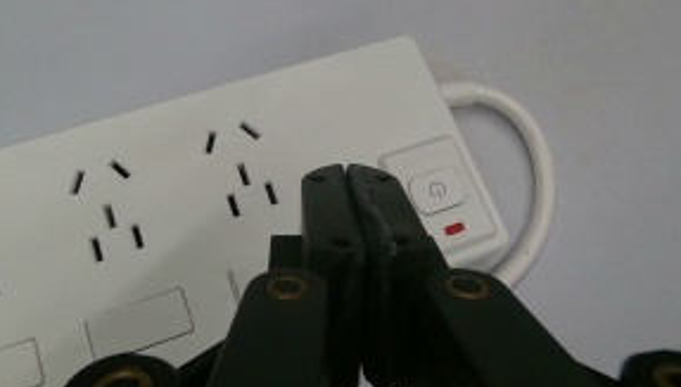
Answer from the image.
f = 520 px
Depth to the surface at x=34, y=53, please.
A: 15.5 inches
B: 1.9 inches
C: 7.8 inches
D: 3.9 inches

C

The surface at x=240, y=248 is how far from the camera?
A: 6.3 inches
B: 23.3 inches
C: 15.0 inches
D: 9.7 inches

A

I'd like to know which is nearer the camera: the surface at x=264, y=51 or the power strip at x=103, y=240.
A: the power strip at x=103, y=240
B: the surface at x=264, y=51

A

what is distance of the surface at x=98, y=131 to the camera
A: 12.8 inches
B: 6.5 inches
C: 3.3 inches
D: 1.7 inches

B

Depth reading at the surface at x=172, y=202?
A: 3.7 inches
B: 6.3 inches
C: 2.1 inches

B

